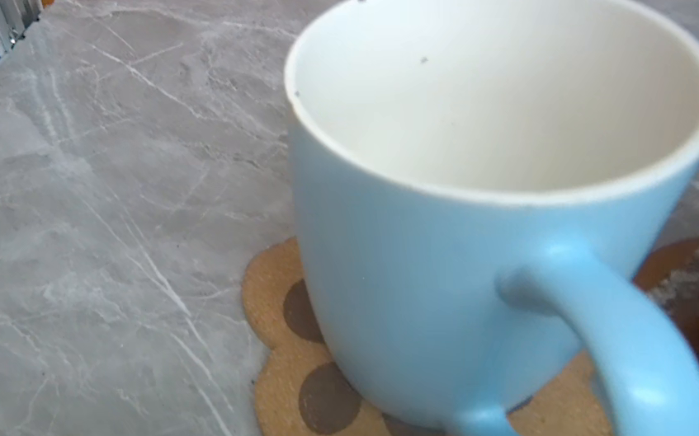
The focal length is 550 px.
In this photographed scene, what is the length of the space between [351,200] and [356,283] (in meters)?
0.025

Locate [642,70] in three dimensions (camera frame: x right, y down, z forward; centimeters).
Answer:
(6.0, -3.1, 14.7)

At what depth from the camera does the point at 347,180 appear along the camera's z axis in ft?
0.376

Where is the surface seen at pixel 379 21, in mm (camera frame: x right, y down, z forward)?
(6, -51, 161)

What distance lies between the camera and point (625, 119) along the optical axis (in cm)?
15.2

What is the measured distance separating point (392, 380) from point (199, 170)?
0.156 meters

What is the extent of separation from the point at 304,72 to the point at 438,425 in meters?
0.104

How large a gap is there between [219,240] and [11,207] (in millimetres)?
115

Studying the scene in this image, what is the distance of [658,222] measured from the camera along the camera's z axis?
4.93 inches

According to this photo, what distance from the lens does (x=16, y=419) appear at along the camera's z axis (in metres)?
0.182

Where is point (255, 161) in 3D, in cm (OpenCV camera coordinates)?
(-4.8, -2.7, 28.1)

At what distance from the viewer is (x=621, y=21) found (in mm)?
150

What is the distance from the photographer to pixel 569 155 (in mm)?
168

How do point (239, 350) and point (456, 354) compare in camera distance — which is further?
point (239, 350)

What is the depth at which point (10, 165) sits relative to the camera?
0.274 meters

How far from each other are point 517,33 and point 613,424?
99mm

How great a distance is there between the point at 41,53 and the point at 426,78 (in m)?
0.309

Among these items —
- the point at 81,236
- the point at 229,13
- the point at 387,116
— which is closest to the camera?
the point at 387,116

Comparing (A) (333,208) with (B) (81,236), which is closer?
(A) (333,208)

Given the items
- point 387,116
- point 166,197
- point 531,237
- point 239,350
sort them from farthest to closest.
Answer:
point 166,197, point 239,350, point 387,116, point 531,237

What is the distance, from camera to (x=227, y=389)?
199 millimetres

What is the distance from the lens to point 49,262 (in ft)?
0.755

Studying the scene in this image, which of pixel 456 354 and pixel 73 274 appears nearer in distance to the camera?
pixel 456 354
